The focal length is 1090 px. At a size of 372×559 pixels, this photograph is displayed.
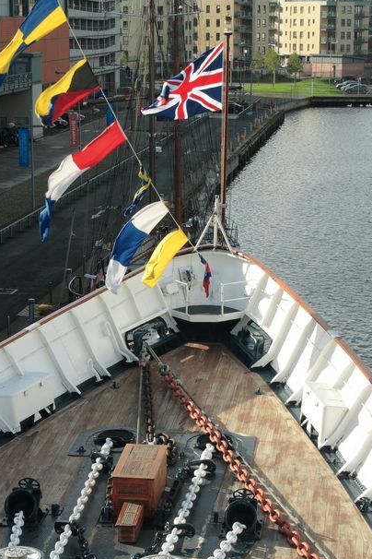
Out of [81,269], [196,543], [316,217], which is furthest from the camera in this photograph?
[316,217]

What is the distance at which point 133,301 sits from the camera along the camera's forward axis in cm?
2516

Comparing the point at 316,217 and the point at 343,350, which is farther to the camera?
the point at 316,217

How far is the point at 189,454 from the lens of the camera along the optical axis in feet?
62.4

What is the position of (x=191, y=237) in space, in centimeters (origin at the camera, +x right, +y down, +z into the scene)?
(26, -220, 5760)

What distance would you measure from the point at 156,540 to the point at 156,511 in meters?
0.94

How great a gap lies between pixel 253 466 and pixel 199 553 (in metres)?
3.53

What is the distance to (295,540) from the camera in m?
15.8

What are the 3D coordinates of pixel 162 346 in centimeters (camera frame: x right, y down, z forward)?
(-53, 151, 2456)

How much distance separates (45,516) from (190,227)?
4306cm

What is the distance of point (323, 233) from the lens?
68.3 m

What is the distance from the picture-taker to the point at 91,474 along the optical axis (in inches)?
695

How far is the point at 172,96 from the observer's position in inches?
1095

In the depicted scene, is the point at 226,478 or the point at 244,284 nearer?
the point at 226,478

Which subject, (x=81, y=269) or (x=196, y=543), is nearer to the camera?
(x=196, y=543)

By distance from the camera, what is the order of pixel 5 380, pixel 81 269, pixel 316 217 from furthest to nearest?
pixel 316 217, pixel 81 269, pixel 5 380

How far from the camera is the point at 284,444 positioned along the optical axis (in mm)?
19774

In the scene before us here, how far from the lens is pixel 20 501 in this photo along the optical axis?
1638 centimetres

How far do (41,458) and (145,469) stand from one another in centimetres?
307

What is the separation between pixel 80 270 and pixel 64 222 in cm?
1264

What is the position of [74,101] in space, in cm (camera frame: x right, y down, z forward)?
(-216, -342, 2109)

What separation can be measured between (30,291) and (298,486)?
28161mm

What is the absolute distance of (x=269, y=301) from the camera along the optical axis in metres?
25.0
